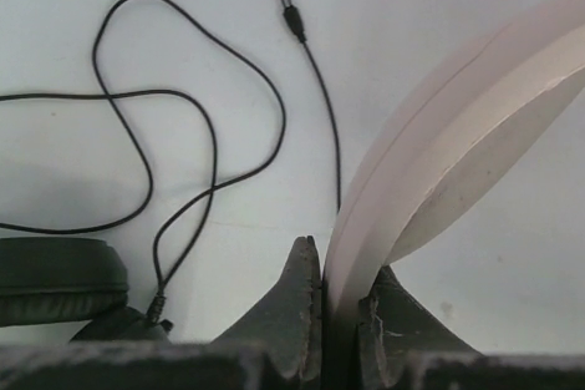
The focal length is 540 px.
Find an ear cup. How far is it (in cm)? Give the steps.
Position in the image: (39, 280)
Opposite edges: (38, 238), (43, 323)
Span in pixels = √((43 - 38)² + (323 - 238)²) = 85 px
True span ≈ 5.2 cm
Depth = focal length · true span / span in pixels = 540 · 5.2 / 85 = 33.0 cm
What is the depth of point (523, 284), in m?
0.50
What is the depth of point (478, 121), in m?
0.09
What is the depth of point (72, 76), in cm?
44.1
